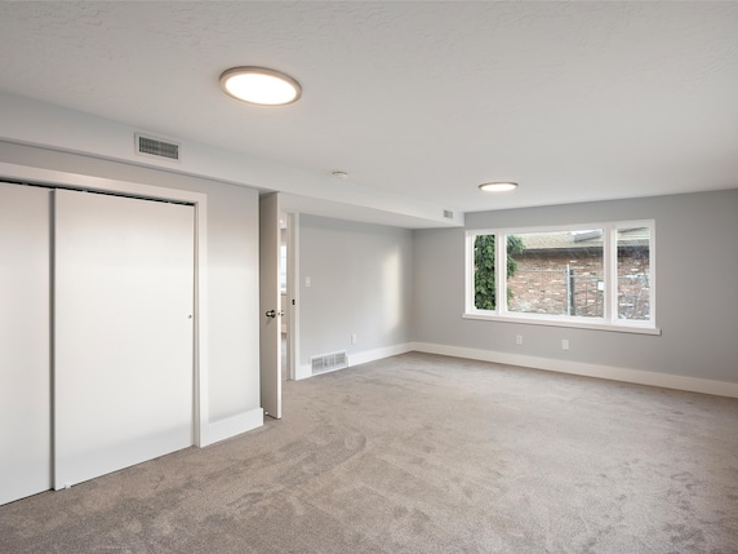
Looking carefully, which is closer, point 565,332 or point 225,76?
point 225,76

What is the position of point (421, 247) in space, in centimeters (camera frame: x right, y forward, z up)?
(86, 707, 49)

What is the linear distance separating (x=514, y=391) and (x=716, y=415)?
1770 mm

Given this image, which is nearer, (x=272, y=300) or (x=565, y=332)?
(x=272, y=300)

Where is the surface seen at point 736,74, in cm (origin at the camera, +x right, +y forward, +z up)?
(167, 197, 92)

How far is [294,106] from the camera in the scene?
7.85ft

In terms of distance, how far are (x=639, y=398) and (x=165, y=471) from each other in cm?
446

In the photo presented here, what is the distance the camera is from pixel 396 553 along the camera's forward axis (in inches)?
79.3

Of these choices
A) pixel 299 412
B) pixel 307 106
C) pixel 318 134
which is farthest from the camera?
pixel 299 412

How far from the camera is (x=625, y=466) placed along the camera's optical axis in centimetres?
292

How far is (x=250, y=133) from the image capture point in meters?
2.87

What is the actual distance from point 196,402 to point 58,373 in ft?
3.12

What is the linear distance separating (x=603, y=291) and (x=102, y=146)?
551cm

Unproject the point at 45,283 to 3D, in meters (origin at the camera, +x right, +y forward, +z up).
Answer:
(-1.93, 2.54, -0.04)

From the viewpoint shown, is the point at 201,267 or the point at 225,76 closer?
the point at 225,76

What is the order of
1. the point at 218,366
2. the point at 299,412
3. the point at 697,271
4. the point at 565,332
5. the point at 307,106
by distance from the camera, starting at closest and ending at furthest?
the point at 307,106 < the point at 218,366 < the point at 299,412 < the point at 697,271 < the point at 565,332

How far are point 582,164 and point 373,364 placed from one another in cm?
371

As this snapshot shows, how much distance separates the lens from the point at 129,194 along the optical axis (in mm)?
2883

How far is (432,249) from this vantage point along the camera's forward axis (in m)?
6.92

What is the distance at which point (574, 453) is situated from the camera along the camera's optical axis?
3.13 m

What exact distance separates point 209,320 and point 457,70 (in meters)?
2.48

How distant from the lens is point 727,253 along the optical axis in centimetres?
460

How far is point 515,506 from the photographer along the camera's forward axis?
7.93 ft
